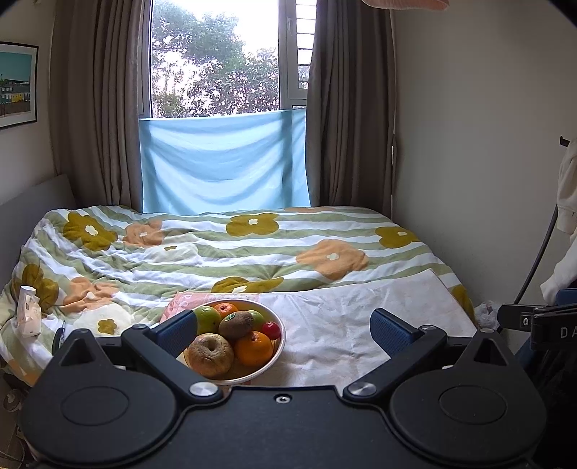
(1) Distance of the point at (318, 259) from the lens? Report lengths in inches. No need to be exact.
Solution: 42 inches
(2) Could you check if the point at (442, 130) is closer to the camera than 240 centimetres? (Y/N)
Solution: Y
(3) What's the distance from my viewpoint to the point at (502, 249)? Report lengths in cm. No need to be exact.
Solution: 78 centimetres
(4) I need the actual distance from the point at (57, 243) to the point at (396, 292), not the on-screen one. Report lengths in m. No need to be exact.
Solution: 1.35 metres
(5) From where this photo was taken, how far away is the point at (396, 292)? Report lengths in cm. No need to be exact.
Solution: 57 centimetres
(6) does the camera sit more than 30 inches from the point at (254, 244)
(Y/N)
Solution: Y
